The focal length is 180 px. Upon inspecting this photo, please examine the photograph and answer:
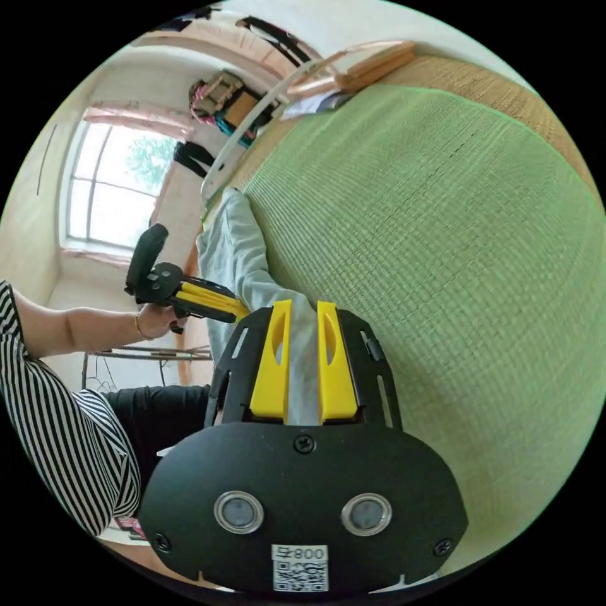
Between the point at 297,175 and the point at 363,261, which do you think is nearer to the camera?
the point at 363,261

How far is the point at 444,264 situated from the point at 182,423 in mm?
596

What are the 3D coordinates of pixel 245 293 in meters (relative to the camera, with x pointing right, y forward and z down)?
(-0.085, 0.237, -0.021)

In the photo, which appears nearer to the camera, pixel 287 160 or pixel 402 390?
pixel 402 390

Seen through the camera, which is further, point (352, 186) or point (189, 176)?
point (189, 176)

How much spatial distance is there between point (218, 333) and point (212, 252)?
242 millimetres

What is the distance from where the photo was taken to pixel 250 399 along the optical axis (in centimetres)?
6.2

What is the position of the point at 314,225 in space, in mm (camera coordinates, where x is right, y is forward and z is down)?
(10, 252, -125)

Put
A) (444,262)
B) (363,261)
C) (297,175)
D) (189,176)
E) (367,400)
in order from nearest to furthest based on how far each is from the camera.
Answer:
1. (367,400)
2. (444,262)
3. (363,261)
4. (297,175)
5. (189,176)

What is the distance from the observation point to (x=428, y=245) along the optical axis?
0.475 ft

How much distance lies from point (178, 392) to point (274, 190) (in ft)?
1.894

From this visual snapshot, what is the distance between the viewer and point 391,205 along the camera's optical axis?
0.174 metres

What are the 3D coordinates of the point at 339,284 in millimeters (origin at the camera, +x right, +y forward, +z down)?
(39, 212, -29)

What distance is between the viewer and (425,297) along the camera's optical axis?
0.145 m

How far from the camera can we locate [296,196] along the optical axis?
0.959ft

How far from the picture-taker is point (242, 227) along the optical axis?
12.77 inches

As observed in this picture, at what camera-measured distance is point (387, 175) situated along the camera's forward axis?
17.7cm

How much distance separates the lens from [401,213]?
16.5cm

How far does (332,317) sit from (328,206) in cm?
20.7

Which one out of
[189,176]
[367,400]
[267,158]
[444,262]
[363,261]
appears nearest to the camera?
[367,400]

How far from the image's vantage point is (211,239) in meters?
0.446

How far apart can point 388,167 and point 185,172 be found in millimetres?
2936

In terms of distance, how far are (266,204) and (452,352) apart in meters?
0.423
